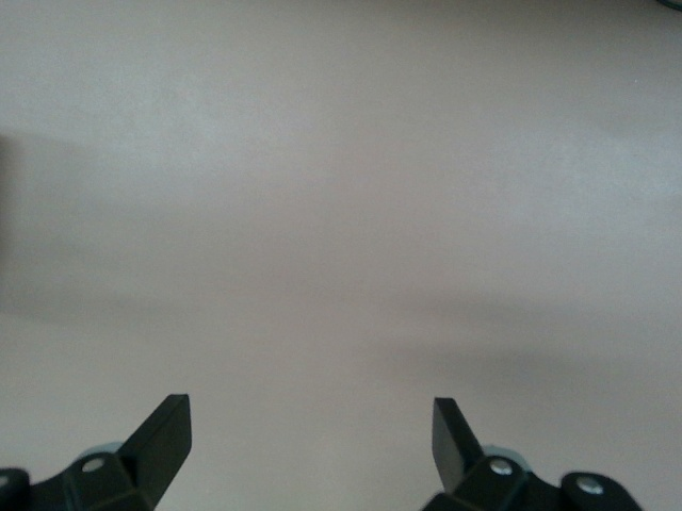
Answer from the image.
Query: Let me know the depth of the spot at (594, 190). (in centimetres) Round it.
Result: 54 centimeters.
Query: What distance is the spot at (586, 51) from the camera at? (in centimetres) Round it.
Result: 52 centimeters.
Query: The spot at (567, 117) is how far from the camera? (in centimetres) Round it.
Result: 53 centimeters.
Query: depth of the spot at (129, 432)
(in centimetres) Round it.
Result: 60 centimeters.
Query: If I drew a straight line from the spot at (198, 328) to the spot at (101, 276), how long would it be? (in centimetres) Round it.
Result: 15 centimeters.
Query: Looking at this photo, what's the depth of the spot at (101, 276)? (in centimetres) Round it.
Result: 57 centimeters.
